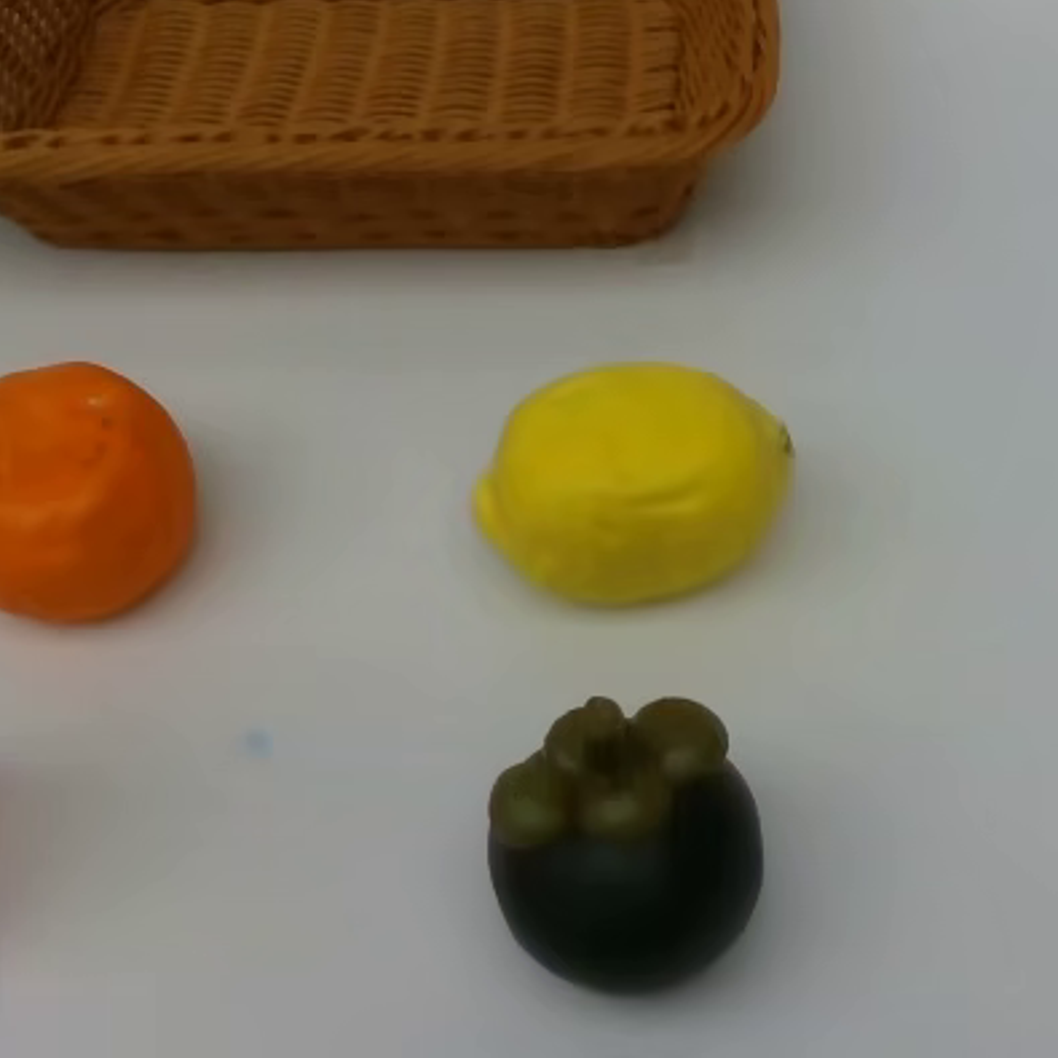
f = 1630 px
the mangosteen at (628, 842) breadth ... 61 millimetres
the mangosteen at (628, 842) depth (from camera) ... 356 millimetres
